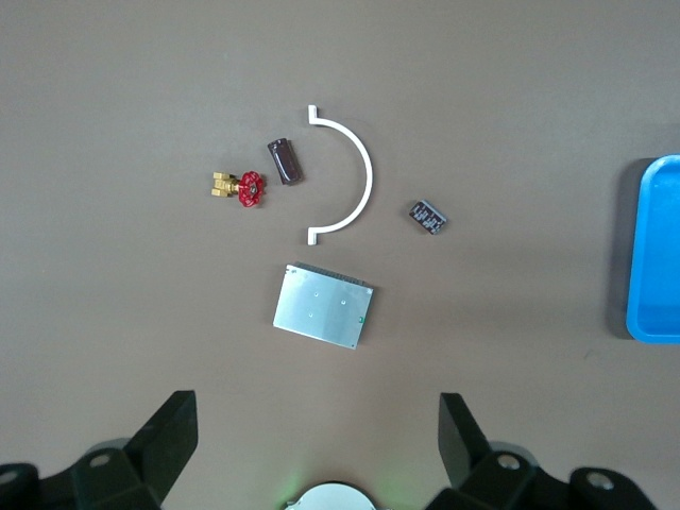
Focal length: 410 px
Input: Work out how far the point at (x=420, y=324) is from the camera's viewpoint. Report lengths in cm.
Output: Roughly 63.7cm from the viewpoint.
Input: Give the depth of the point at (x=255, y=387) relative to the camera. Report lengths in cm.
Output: It's 68.0cm away.
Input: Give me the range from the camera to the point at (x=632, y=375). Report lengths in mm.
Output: The point at (x=632, y=375) sits about 625mm away.
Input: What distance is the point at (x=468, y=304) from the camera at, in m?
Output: 0.625m or so.
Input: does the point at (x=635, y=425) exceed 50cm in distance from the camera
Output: Yes
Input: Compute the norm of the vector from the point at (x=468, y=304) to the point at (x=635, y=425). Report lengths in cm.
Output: It comes to 33.0cm.
